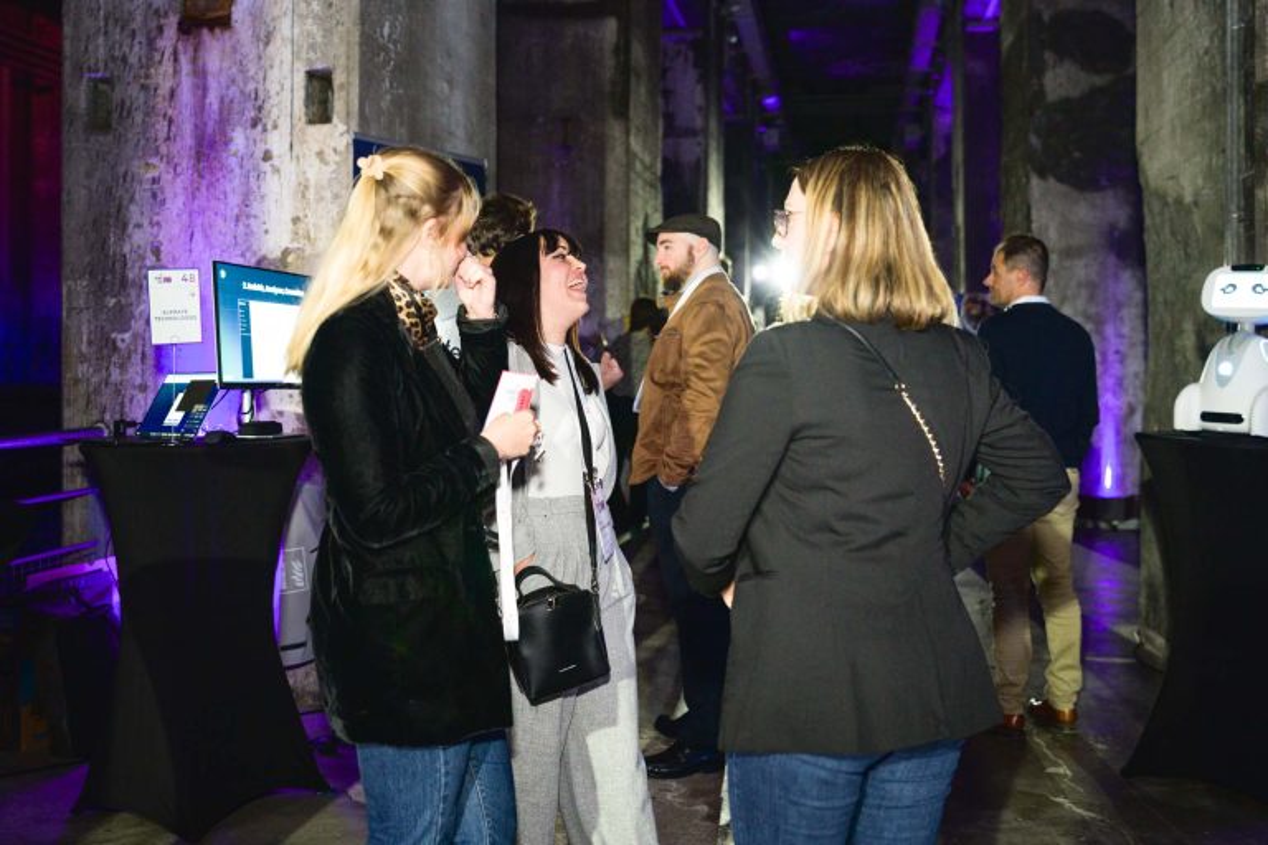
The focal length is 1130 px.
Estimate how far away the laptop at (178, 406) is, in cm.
357.6
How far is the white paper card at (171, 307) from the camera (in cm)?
392.2
